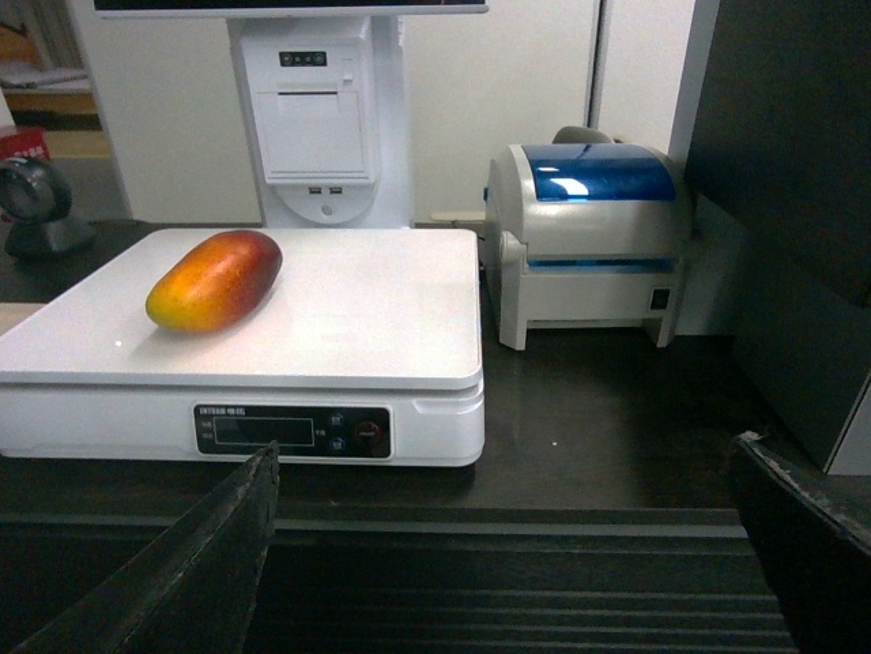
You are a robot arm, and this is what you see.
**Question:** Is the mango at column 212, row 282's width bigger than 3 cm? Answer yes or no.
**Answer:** yes

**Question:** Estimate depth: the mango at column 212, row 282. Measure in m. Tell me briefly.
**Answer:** From the viewpoint of this photo, the mango at column 212, row 282 is 0.376 m away.

